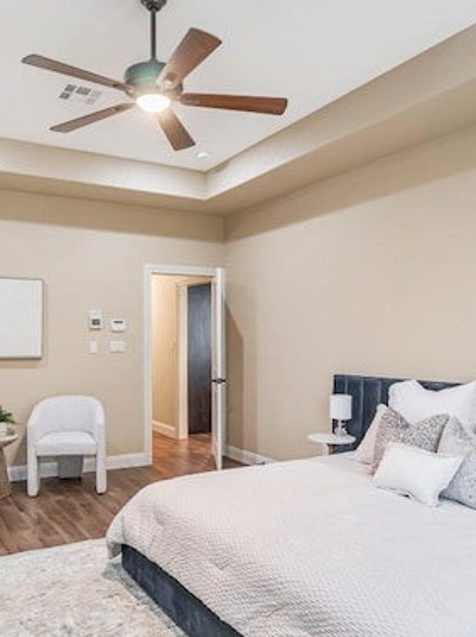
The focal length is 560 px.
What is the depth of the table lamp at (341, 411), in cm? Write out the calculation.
Edges: (341, 393), (341, 435)
Physical size ~ 32.9 cm
Size in the image = 435 - 393 = 42 px
Depth = focal length * physical size / size in the image = 560 * 32.9 / 42 = 438.7 cm
